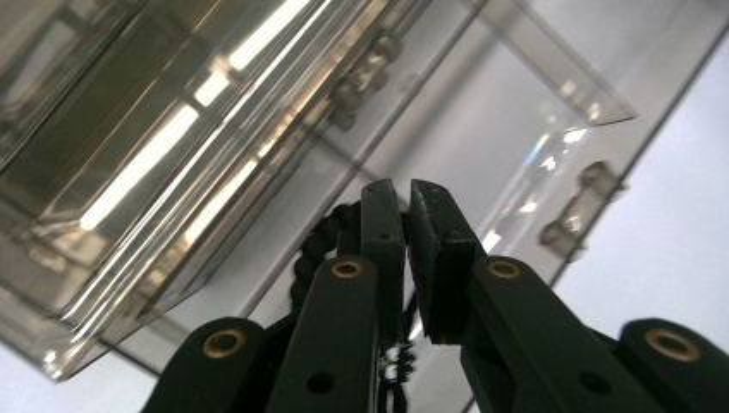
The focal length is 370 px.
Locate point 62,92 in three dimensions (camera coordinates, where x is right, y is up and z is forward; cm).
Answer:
(-14.2, 5.4, 17.4)

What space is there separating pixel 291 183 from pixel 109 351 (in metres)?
0.12

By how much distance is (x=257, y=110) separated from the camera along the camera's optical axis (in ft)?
0.60

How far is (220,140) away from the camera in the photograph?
182mm

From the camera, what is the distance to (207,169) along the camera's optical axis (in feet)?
0.59

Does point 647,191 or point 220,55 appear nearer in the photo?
point 220,55

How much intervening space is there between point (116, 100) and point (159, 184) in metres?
0.04

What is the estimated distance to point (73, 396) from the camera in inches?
6.91

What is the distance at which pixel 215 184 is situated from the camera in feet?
0.59

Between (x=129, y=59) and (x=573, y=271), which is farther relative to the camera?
(x=573, y=271)

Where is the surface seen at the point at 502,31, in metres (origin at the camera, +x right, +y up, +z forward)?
(0.075, 0.095, 0.202)

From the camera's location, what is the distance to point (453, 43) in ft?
0.65

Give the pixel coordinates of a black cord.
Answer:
[313, 250]

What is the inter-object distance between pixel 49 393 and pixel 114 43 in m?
0.17

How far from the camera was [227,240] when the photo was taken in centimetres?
18.2

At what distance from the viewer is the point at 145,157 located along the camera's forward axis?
17.8 cm

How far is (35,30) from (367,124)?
0.16 metres

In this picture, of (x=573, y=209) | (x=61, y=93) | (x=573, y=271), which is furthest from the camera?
(x=573, y=271)
